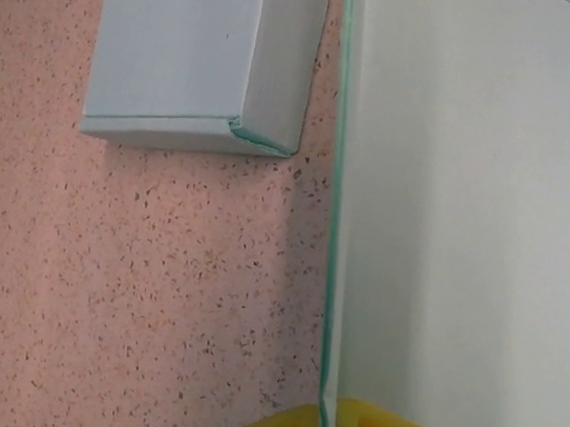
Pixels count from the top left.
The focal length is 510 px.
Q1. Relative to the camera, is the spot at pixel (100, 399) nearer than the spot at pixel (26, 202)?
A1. Yep

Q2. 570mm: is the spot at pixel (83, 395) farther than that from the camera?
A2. Nope

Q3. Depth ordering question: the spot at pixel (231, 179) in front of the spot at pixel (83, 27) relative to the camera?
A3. Yep

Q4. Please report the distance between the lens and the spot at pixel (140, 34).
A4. 236mm

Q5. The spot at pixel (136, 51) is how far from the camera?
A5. 236mm

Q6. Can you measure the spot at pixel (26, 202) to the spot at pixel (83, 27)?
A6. 121mm

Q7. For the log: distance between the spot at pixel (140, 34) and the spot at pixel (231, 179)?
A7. 76mm

